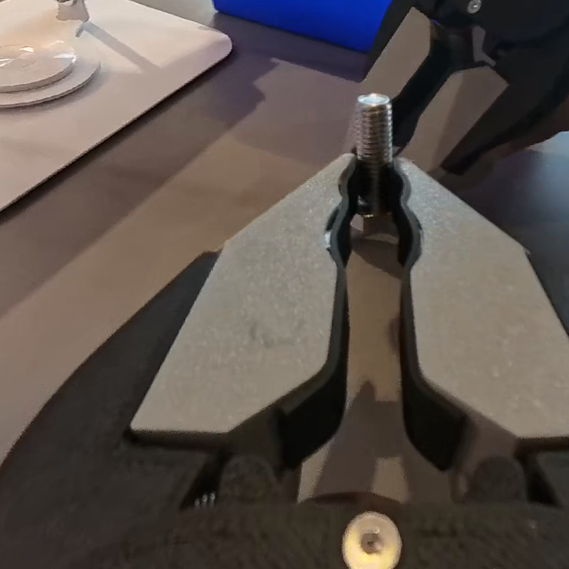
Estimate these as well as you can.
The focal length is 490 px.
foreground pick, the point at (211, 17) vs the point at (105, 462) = point at (105, 462)
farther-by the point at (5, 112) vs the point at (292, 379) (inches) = 8.4
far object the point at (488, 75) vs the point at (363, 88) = point at (363, 88)
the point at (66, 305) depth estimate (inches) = 8.7
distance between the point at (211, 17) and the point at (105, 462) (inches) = 15.0
